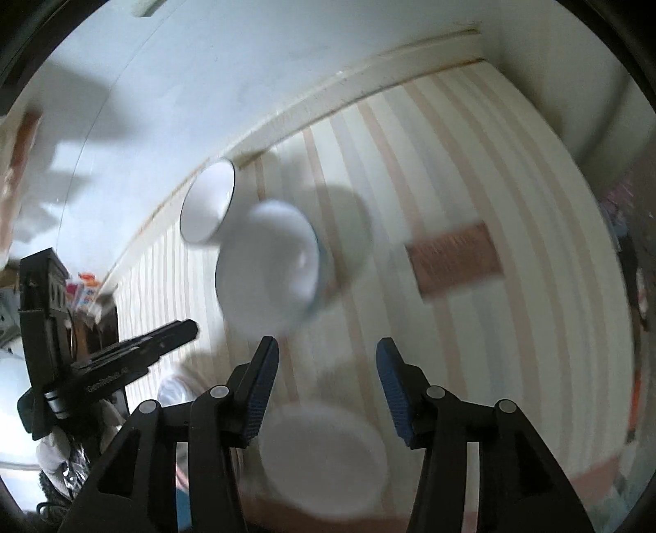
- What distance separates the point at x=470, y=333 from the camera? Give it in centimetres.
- approx. 17.5 cm
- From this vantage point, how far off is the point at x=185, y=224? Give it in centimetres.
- approx. 28.4 cm
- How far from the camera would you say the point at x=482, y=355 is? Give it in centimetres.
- approx. 16.7 cm
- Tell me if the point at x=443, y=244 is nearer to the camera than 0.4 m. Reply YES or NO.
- YES
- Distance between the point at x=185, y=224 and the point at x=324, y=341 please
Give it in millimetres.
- approx. 224 mm
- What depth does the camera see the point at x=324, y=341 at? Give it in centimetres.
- approx. 23.3 cm
